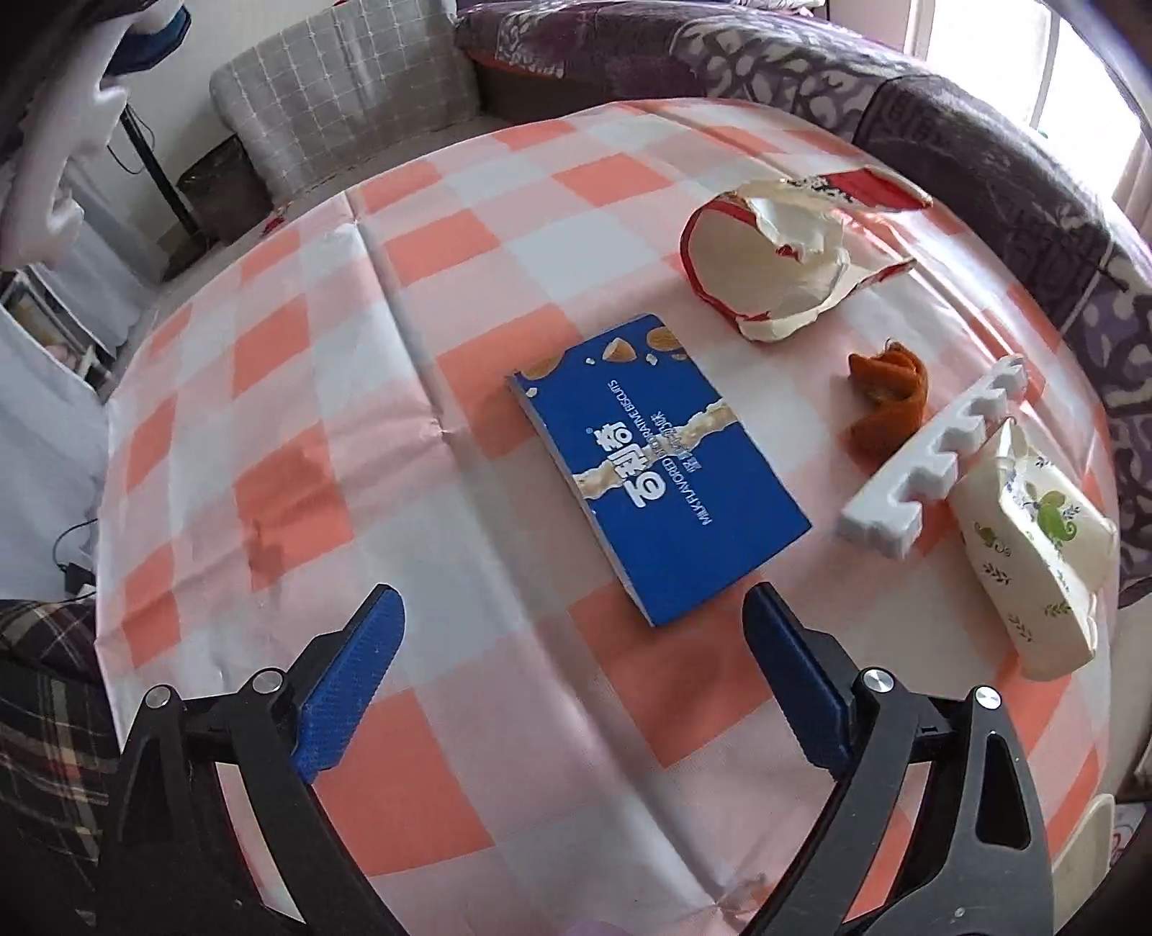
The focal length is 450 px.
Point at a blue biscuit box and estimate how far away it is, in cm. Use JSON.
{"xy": [685, 505], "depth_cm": 12.8}
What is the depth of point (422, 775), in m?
0.106
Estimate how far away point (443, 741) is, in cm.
11.1
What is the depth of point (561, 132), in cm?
26.9
